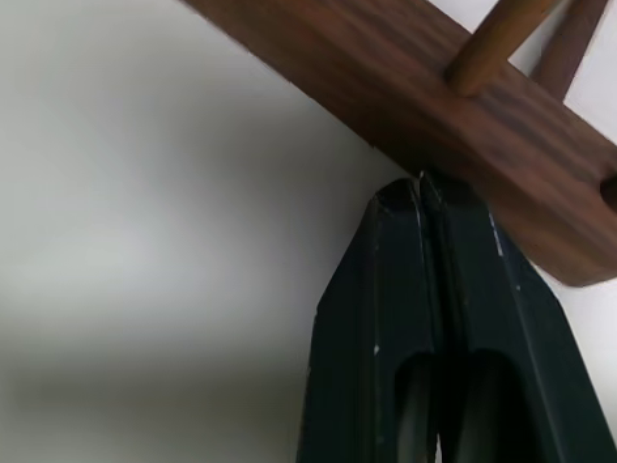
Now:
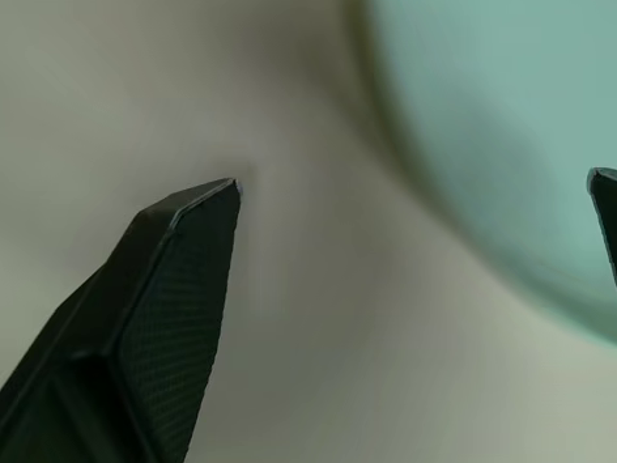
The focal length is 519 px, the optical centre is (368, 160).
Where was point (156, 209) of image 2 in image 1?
on the gripper
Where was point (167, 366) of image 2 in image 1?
on the gripper
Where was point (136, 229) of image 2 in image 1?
on the gripper
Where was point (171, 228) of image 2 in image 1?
on the gripper
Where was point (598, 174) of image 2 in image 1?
on the gripper
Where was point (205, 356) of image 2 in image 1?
on the gripper
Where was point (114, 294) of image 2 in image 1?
on the gripper
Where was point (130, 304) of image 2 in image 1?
on the gripper
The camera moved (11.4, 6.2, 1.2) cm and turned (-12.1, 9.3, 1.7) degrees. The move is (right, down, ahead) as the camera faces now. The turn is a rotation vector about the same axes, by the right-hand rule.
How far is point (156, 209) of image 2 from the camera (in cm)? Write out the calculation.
In image 1: it moves with the camera, so can't triangulate
Estimated depth ≈ 7.6 cm
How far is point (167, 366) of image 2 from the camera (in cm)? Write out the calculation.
In image 1: it moves with the camera, so can't triangulate
Estimated depth ≈ 6.7 cm
